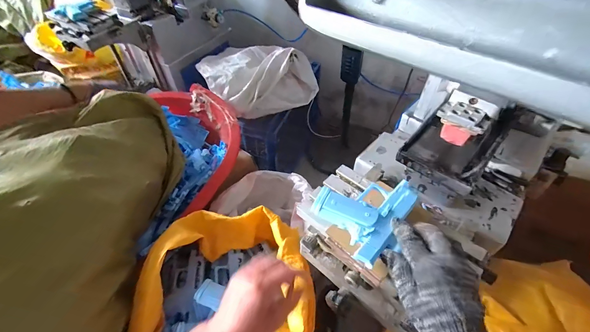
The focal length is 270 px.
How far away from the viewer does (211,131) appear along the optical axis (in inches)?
44.80

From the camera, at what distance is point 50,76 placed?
1.42m

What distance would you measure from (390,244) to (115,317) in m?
0.47

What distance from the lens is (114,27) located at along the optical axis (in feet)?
3.38

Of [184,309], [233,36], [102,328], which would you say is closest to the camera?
[102,328]

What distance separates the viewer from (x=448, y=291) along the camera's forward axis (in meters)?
0.26

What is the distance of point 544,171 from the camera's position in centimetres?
61.0

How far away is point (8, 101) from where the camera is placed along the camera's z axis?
2.342 feet

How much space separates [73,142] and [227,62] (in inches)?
28.33

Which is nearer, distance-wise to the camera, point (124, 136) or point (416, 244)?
point (416, 244)

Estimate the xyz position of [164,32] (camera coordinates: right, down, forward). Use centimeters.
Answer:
(-57.0, -58.3, 119.2)

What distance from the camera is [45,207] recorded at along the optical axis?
0.46 metres

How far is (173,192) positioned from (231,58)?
26.13 inches

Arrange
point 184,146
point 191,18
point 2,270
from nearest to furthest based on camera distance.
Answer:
point 2,270
point 184,146
point 191,18

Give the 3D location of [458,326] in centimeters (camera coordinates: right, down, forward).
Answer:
(15.0, 14.7, 24.9)

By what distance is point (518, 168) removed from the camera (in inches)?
22.50

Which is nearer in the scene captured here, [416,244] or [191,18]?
[416,244]

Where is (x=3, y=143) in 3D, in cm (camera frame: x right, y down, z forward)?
(-59.5, -4.5, 55.6)

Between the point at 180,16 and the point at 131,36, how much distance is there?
0.26m

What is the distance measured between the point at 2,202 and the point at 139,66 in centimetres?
113.5

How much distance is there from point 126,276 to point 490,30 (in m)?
0.61

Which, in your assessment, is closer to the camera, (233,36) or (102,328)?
(102,328)

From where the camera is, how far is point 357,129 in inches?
70.69
